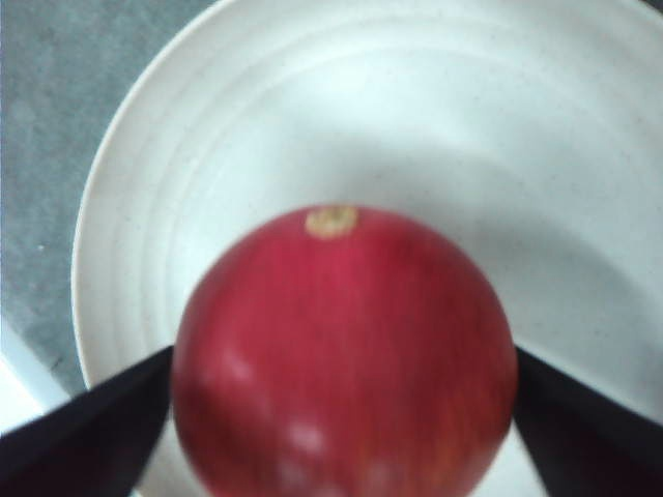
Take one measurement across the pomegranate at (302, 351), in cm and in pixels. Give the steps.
Actual span ~ 6.8 cm
Endpoints: (175, 351), (514, 351)
Span in pixels = 514 - 175 = 339 px
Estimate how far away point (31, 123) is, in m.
0.185
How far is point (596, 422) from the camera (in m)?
0.084
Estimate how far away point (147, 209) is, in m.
0.153
